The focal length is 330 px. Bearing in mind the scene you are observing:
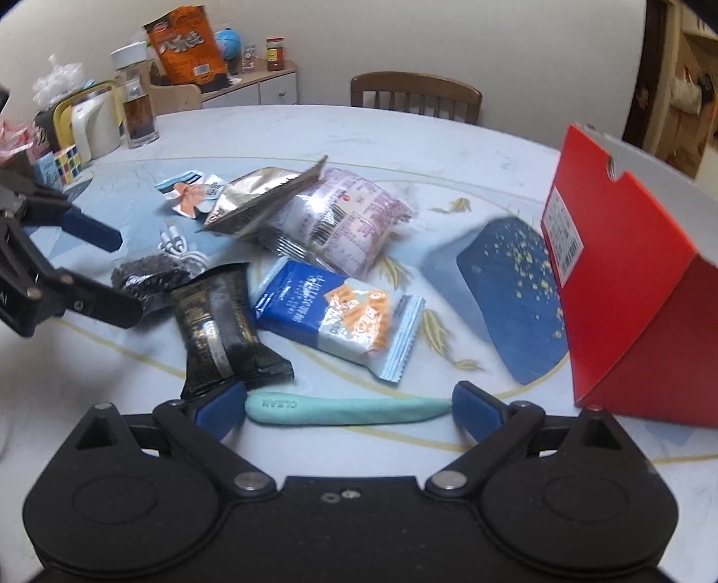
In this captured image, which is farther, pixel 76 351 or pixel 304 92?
pixel 304 92

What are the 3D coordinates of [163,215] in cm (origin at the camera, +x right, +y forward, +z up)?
(-18.3, 27.7, 8.8)

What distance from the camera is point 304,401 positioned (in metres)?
0.143

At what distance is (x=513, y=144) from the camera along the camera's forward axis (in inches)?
18.75

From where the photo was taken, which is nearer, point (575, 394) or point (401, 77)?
point (575, 394)

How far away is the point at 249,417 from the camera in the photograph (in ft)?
0.458

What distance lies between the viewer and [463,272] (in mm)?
226

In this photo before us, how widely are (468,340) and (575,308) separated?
8.0 centimetres

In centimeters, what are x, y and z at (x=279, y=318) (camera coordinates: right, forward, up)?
(-3.8, 17.3, -0.6)

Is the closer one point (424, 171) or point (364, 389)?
point (364, 389)

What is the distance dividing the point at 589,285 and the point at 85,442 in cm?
24.2

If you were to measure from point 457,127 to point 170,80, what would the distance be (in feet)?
2.410

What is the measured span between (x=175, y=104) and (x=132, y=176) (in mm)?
446

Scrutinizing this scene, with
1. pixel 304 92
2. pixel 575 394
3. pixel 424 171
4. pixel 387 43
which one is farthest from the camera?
pixel 304 92

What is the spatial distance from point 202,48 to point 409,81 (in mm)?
679

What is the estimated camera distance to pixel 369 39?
2.966 ft

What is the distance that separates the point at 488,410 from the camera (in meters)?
0.102

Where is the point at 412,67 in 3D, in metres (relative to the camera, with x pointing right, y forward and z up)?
(0.212, 0.947, 0.850)

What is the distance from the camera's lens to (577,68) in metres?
0.742

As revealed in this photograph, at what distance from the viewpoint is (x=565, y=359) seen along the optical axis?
6.82 inches

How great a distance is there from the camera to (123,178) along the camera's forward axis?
36.1 cm

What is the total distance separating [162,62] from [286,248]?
828mm

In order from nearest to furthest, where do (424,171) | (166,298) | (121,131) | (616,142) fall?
(166,298) < (616,142) < (424,171) < (121,131)
